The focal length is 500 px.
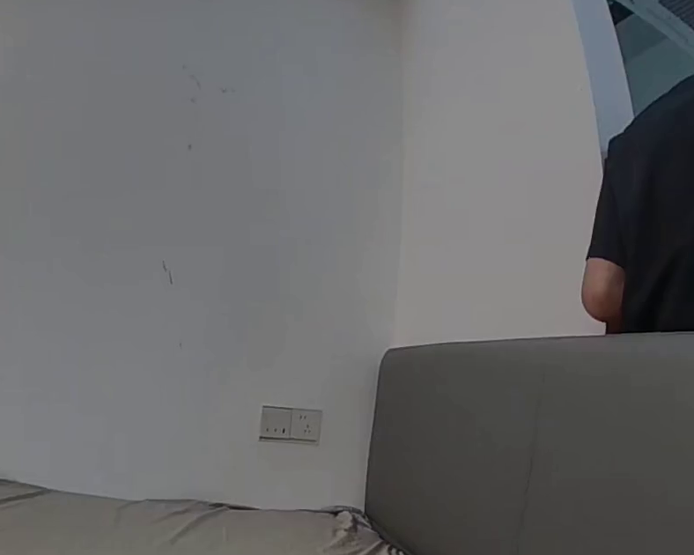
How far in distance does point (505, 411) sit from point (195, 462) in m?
0.880

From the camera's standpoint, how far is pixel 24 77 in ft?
4.324

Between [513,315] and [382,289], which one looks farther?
[382,289]

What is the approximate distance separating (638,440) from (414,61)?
141.1cm

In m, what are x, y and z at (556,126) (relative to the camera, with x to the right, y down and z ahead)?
(0.416, -0.311, 0.942)

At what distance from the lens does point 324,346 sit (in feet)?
4.783

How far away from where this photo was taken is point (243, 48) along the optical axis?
155.6 centimetres

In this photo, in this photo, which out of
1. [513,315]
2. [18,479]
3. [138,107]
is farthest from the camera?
[138,107]

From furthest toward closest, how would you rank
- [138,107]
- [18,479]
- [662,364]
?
[138,107]
[18,479]
[662,364]

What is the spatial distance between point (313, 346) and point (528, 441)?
0.796 meters

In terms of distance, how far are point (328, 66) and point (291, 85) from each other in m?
0.159

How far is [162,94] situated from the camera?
144.3 centimetres

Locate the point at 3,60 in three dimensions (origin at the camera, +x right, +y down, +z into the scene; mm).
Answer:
(-1030, -793, 1305)

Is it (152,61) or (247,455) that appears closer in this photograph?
(247,455)

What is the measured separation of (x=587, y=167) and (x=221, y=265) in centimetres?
97.5

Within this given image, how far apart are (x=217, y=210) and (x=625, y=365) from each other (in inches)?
44.93

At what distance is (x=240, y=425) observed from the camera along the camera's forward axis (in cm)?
134.1

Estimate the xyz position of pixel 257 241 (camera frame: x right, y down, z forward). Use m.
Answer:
(-0.254, -0.107, 1.449)

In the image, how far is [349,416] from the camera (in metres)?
1.447

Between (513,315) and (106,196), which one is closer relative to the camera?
(513,315)

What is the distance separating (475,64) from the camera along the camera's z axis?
1254 millimetres

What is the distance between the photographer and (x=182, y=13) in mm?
1520

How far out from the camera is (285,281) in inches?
57.26
